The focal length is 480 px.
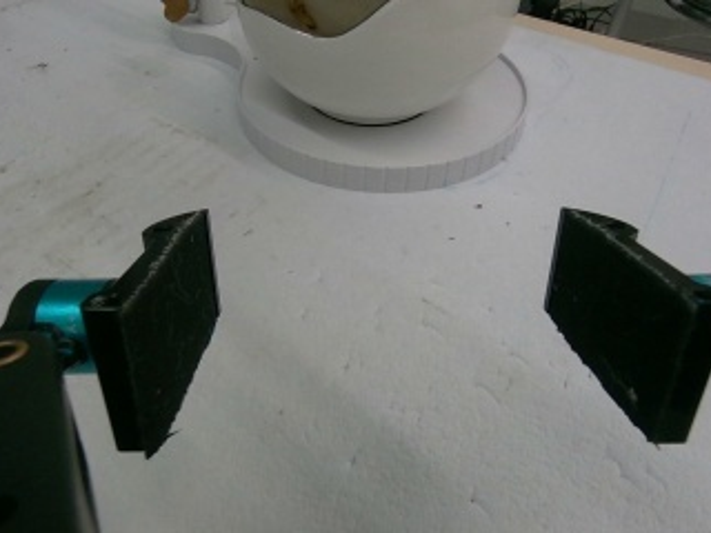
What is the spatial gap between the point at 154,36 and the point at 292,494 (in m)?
0.333

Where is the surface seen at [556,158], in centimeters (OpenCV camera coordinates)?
(10.5, -5.6, 25.4)

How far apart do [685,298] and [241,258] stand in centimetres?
16.1

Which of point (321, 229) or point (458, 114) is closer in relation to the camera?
point (321, 229)

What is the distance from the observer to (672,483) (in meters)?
0.145

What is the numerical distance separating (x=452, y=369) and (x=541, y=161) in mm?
138

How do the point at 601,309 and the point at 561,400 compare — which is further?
the point at 561,400

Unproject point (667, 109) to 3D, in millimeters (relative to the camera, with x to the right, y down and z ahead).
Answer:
(185, -93, 289)

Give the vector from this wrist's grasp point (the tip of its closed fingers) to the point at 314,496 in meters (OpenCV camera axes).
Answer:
(-0.018, 0.059, 0.028)

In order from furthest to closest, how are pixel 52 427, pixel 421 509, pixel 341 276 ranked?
pixel 341 276
pixel 421 509
pixel 52 427

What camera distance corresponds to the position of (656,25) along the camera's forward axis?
5.707ft

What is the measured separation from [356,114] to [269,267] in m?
0.086

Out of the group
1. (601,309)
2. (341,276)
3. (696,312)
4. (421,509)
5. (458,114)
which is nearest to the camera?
(696,312)

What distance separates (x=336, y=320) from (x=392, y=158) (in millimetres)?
88

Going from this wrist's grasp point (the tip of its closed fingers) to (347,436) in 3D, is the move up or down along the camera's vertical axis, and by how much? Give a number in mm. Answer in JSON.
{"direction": "down", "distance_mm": 45}

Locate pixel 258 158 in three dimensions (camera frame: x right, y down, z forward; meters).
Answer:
(-0.050, -0.056, 0.248)

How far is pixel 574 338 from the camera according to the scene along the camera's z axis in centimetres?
10.7

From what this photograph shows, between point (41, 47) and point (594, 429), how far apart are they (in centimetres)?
40.2

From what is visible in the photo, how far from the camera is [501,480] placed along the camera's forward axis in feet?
0.475

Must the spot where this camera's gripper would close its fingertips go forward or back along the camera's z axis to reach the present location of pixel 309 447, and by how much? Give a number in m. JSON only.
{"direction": "forward", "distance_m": 0.037}

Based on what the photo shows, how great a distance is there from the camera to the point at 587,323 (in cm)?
10.1

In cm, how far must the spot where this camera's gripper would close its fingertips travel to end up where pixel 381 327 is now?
7.0

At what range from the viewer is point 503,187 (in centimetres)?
23.7

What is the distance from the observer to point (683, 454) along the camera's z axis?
0.497ft

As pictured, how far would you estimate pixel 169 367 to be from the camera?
88 mm

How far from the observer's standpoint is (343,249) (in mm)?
207

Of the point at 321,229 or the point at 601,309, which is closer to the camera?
the point at 601,309
